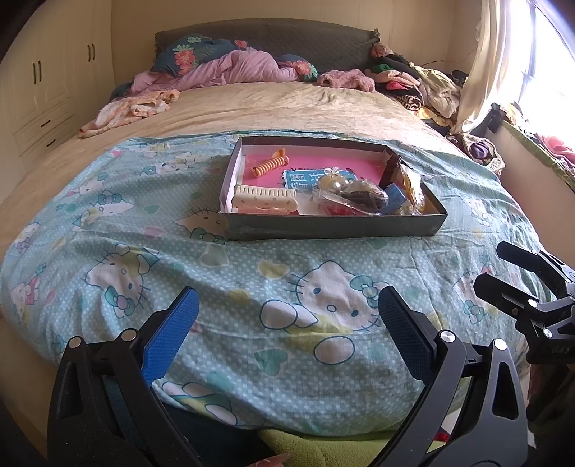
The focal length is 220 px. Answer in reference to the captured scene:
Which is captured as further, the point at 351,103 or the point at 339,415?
the point at 351,103

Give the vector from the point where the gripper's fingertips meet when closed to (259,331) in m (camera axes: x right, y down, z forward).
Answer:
(-0.024, 0.057, 0.051)

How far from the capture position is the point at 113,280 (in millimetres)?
197

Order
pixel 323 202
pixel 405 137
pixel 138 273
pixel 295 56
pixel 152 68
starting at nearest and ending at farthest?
pixel 138 273 < pixel 323 202 < pixel 405 137 < pixel 152 68 < pixel 295 56

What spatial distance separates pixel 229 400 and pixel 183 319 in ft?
0.37

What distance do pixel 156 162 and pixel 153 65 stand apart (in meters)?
1.15

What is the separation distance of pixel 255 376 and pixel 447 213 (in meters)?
0.31

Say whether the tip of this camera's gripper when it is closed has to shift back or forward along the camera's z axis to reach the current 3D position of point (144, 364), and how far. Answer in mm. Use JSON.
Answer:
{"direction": "back", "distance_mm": 78}

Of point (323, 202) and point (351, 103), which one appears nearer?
point (323, 202)

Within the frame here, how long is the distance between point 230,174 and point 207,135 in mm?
255

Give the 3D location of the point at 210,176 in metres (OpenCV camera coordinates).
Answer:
(-0.121, -0.084, 0.328)

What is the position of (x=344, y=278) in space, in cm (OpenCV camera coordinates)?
(6.0, 5.2, 22.5)

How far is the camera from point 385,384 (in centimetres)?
15.0

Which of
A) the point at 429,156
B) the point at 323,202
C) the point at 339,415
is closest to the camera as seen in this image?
the point at 339,415

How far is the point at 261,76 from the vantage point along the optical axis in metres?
1.22

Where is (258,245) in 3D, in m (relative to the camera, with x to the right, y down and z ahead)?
(-0.031, 0.019, 0.245)

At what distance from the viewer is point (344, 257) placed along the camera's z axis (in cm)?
24.4

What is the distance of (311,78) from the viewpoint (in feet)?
4.32

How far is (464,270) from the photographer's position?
23.4 cm

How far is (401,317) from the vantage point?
85 millimetres

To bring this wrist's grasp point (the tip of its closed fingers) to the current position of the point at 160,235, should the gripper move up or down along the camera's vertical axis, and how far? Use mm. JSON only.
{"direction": "up", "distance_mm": 28}

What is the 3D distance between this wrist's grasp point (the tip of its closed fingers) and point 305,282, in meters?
0.09

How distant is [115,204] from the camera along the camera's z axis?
0.29 metres

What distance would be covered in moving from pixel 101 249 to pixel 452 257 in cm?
47.9

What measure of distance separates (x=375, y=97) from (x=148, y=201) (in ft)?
4.50

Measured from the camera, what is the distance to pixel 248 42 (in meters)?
1.43

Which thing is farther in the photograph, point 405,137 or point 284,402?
point 405,137
